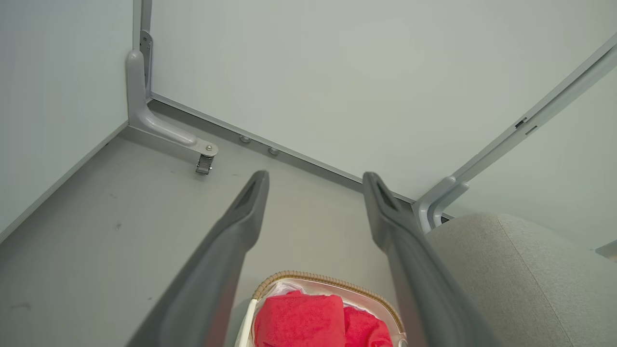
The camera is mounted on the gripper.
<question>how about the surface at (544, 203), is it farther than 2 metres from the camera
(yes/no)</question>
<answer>No.</answer>
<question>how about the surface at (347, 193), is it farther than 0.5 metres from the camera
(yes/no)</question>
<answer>Yes.</answer>
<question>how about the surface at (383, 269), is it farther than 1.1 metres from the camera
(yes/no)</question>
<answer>No.</answer>
